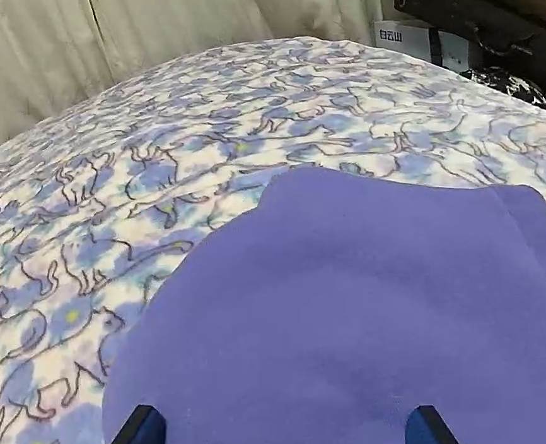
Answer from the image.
How much more depth does point (322, 81) have than point (241, 418)?

53.3 centimeters

If you measured straight from point (338, 344) to point (241, 418) with a ruler, what would you get?

4.1 centimeters

What distance is point (35, 68) from the camera at?

95.0 centimeters

